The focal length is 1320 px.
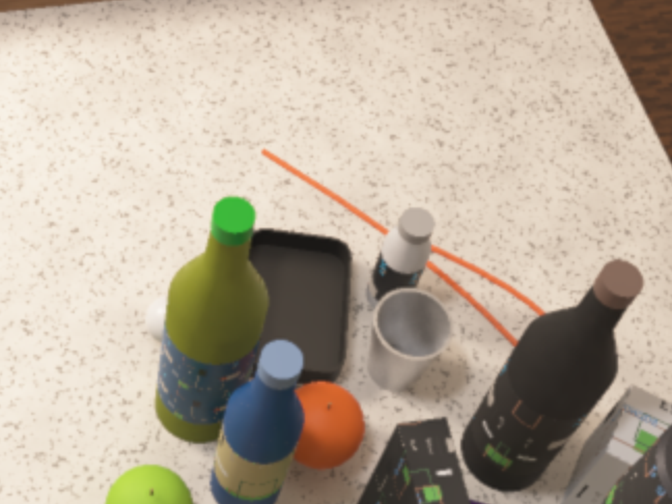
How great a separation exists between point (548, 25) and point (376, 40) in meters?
0.197

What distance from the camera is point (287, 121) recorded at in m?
1.323

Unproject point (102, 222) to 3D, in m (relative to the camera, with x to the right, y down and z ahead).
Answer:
(-0.218, -0.027, 1.224)

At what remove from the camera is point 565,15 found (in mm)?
1463

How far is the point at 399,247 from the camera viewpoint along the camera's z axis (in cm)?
114.2

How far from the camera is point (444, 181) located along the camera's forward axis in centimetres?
131.6

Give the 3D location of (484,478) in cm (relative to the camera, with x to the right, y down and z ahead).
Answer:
(12.6, 19.3, 114.2)

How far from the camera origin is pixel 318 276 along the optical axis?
4.034 ft

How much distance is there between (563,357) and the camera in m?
0.979

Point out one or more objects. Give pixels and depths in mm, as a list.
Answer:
- bottle [210,328]: 962 mm

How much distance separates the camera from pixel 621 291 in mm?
913

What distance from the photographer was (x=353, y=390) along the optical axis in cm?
117.7
